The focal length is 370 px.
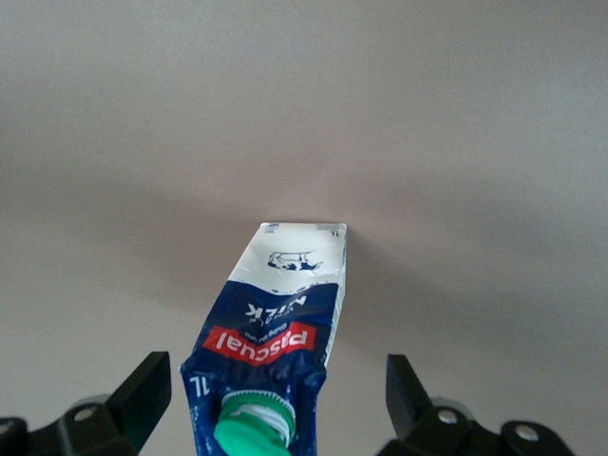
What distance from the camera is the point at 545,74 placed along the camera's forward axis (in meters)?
0.262

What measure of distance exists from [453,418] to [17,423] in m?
0.138

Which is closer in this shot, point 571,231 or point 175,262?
point 571,231

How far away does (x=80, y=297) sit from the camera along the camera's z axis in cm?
37.3

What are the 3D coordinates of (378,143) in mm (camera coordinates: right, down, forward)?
(57, -68, 291)

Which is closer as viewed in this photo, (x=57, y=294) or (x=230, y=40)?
(x=230, y=40)

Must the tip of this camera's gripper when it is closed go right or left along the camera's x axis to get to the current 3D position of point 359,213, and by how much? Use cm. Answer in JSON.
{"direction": "right", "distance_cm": 5.6}

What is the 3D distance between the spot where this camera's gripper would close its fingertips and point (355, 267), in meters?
0.175

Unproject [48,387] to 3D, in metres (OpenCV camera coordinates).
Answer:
(-0.297, 0.182, 0.419)

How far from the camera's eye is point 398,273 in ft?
1.066

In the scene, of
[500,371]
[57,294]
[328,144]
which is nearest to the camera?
[328,144]

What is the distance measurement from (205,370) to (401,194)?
0.213 m

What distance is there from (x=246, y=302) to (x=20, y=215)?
290mm

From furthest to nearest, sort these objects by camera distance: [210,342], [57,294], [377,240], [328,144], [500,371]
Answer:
1. [57,294]
2. [500,371]
3. [377,240]
4. [328,144]
5. [210,342]

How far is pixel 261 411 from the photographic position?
139 millimetres

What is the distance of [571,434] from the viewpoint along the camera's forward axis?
0.359 metres

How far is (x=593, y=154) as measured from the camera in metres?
0.276

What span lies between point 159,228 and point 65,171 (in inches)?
3.84

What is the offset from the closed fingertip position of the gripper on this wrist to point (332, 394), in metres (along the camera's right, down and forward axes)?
(0.038, 0.110, 0.213)

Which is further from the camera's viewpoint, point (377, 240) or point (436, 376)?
point (436, 376)

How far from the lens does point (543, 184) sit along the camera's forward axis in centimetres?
28.7

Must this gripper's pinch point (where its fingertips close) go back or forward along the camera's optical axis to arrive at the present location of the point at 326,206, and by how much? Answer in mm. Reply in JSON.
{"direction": "forward", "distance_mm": 149}

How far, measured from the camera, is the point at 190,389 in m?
0.147

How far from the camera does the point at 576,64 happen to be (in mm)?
258

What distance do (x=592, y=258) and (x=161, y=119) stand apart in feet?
1.230

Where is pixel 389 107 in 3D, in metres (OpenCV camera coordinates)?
(0.064, -0.093, 0.281)

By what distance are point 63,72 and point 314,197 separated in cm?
23.2
